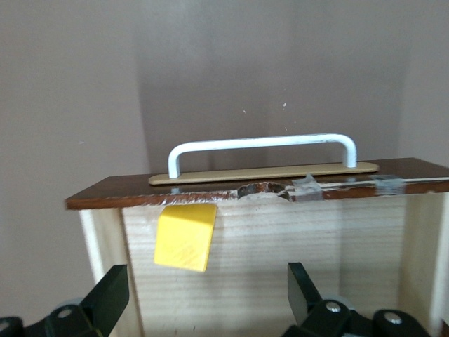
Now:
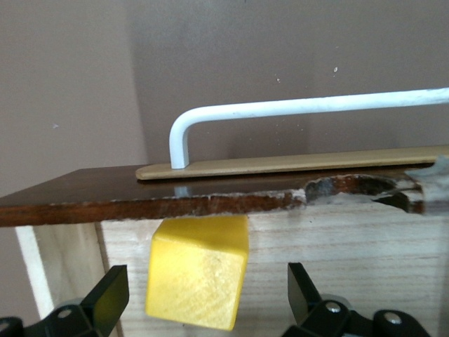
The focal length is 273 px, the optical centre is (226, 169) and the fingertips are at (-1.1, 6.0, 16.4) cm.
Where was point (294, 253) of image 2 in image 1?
[247, 230]
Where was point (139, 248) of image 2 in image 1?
[148, 227]
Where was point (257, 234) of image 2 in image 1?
[223, 218]
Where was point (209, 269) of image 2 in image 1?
[191, 234]
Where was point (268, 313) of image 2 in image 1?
[231, 270]
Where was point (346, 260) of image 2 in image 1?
[280, 234]
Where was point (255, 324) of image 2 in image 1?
[224, 278]
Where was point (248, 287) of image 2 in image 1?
[218, 253]
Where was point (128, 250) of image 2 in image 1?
[140, 229]
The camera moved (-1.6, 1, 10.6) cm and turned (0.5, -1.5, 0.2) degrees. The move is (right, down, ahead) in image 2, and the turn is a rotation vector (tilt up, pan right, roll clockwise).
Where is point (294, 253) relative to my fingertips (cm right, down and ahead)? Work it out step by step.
Same point in image 1: (247, 230)
Lens distortion: small
Corrected for the turn = (247, 230) rotated by (-0.5, 1.5, -0.2) degrees = (254, 233)
Shift in x = 254 - 294 = -40 px
Pixels from centre = 254 - 226 = 28 px
Depth = (focal length × move right - pixels from centre × move ahead) / shift = (273 × (-1.6) - 28 × 10.6) / (-40) = (-436.8 - 296.8) / (-40) = -733.6 / (-40) = 18.3 cm
Right of the camera = (x - centre x) × depth / focal length = (294 - 226) × 18.3 / 273 = 4.6 cm
Down from the camera = (y - centre y) × depth / focal length = (253 - 169) × 18.3 / 273 = 5.6 cm
From the fingertips = (right, down, depth) - fingertips = (4.6, 5.6, 18.3) - (-1.1, 6.0, 16.4) = (5.7, -0.4, 1.9) cm
Between the fingers? no
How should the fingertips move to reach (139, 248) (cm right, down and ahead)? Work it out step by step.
Same point in image 1: (148, 227)
Lens distortion: small
Corrected for the turn = (148, 227) rotated by (-0.5, 1.5, -0.2) degrees = (156, 229)
Shift in y = 229 - 248 = -19 px
Pixels from centre = 229 - 169 = 60 px
Depth = (focal length × move down - pixels from centre × move ahead) / shift = (273 × 1 - 60 × 10.6) / (-19) = (273 - 636) / (-19) = -363 / (-19) = 19.1 cm
Right of the camera = (x - centre x) × depth / focal length = (139 - 226) × 19.1 / 273 = -6.1 cm
Down from the camera = (y - centre y) × depth / focal length = (248 - 169) × 19.1 / 273 = 5.5 cm
From the fingertips = (right, down, depth) - fingertips = (-6.1, 5.5, 19.1) - (-1.1, 6.0, 16.4) = (-5.0, -0.5, 2.7) cm
Between the fingers? no
